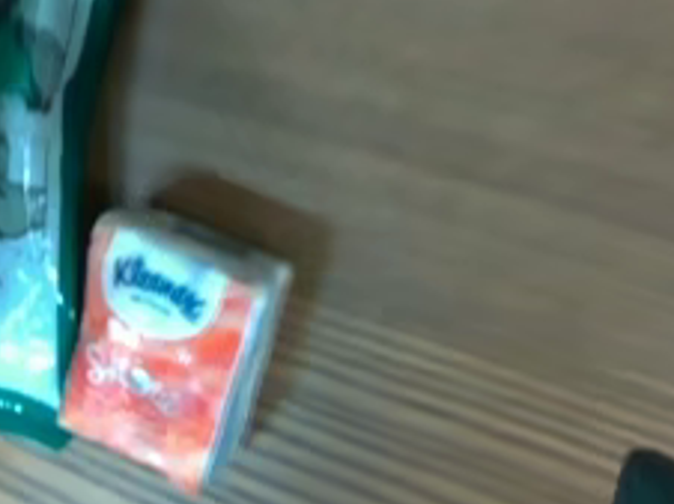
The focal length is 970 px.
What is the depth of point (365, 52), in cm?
25.7
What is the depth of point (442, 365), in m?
0.267
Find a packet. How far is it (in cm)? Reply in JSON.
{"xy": [186, 290], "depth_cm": 26.6}
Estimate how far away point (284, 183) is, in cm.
27.6
